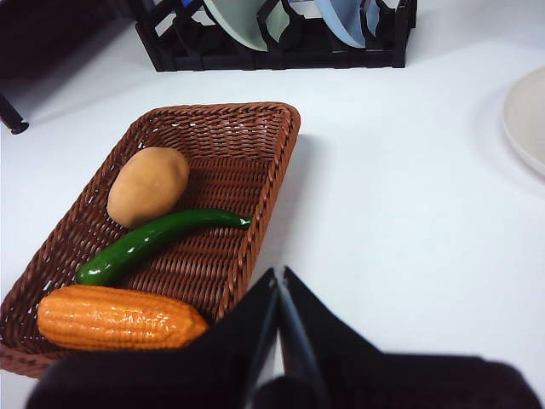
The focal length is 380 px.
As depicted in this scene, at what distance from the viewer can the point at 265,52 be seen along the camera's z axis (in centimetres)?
57.7

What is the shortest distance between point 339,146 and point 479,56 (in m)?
0.231

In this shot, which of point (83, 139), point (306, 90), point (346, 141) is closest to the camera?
point (346, 141)

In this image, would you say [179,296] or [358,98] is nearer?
[179,296]

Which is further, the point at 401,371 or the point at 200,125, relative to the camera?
the point at 200,125

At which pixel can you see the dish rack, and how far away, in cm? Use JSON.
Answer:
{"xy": [281, 43], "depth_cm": 57.6}

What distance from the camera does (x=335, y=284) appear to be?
1.058 feet

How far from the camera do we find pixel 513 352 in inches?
10.26

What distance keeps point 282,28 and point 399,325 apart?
501 millimetres

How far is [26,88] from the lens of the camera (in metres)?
0.739

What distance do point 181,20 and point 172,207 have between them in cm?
40.0

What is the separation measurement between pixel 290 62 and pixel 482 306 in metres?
0.424

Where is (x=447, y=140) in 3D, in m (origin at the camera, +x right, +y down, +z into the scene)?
(0.177, -0.067, 0.406)

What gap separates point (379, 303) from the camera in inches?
11.95

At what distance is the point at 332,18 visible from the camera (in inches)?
18.23

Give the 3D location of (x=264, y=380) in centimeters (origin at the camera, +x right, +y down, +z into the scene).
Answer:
(-0.4, 4.2, 9.2)

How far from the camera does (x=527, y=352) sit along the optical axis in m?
0.259

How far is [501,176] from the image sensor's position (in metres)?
0.358
